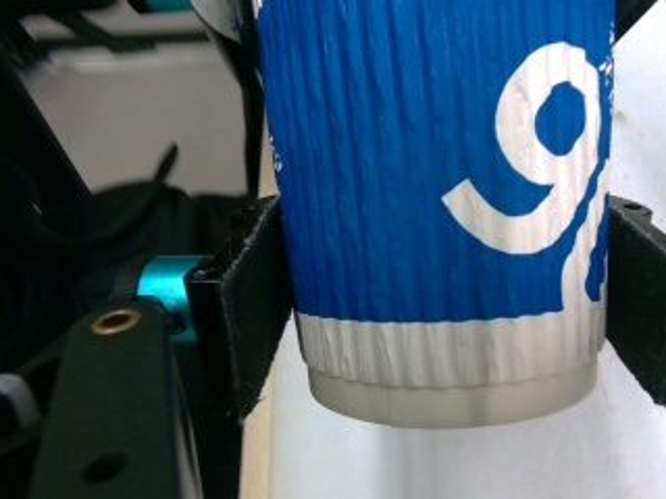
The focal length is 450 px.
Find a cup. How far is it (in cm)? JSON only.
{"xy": [438, 188], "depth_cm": 7.1}
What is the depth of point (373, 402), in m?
0.080
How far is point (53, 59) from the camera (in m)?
1.448
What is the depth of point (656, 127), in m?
0.275
